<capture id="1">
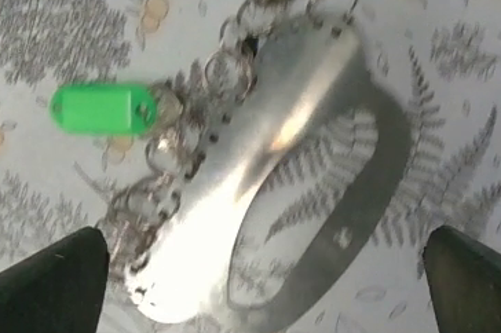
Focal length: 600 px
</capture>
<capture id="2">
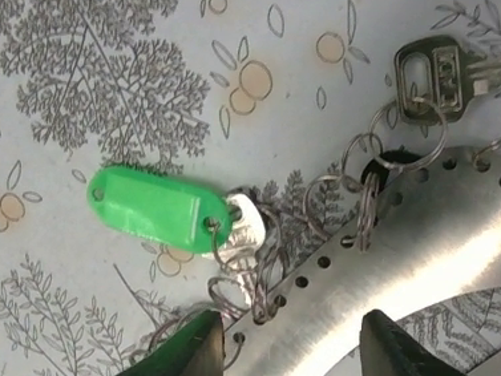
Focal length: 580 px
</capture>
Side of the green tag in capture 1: left.
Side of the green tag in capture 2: left.
